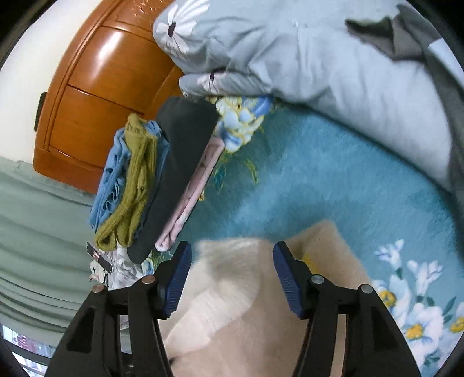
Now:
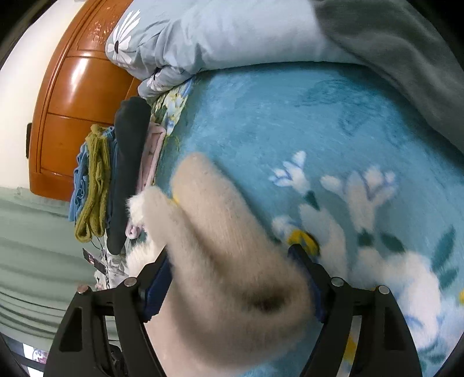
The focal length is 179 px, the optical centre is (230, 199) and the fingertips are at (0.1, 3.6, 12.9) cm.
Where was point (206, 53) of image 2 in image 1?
[334, 102]
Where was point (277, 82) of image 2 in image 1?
[392, 170]
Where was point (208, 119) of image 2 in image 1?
[308, 166]
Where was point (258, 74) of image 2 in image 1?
[373, 149]
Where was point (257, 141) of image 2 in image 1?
[370, 217]
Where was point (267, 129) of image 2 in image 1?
[379, 211]
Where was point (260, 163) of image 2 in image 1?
[370, 237]
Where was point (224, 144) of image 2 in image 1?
[335, 205]
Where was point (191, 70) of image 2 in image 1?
[294, 100]
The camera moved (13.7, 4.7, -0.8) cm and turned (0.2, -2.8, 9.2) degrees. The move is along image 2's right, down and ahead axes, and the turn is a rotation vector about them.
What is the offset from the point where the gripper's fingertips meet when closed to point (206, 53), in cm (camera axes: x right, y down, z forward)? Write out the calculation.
In image 1: (334, 102)
Lens distortion: too large to triangulate
Depth by eye ~ 16.5 cm
Right of the camera ~ -2.9 cm
Down from the camera ~ -18.0 cm
From the fingertips = (right, down, depth) - fingertips = (-2.9, -18.0, 16.5) - (0.1, 3.6, 12.9) = (-3.0, -21.6, 3.6) cm
Between the fingers? no
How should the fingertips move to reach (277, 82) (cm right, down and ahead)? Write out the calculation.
In image 1: (392, 170)
Lens distortion: too large to triangulate
Depth by eye ~ 13.6 cm
Right of the camera ~ 4.3 cm
Down from the camera ~ -10.8 cm
From the fingertips = (right, down, depth) - fingertips = (4.3, -10.8, 13.6) - (0.1, 3.6, 12.9) = (4.2, -14.4, 0.7) cm
Between the fingers? no
